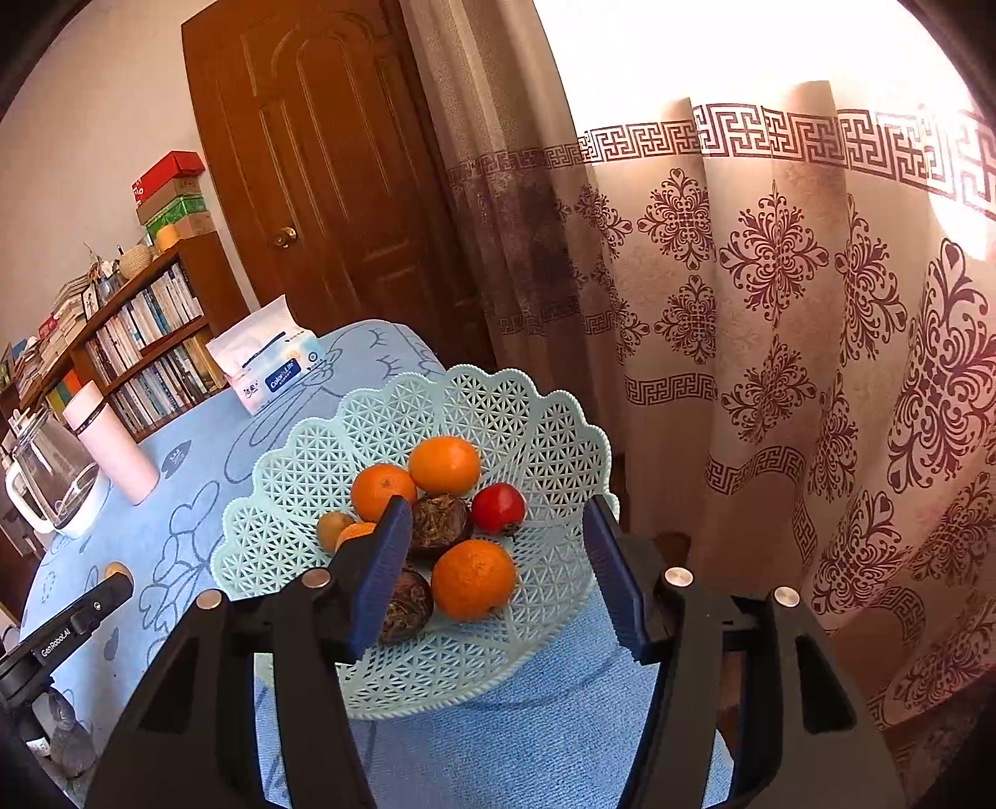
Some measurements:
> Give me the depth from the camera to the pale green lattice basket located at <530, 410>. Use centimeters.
22.6 centimeters.
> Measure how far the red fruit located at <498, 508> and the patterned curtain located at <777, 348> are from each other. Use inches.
13.6 inches.
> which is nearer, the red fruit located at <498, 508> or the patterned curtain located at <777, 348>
The red fruit.
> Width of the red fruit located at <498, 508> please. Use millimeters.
29 millimeters.
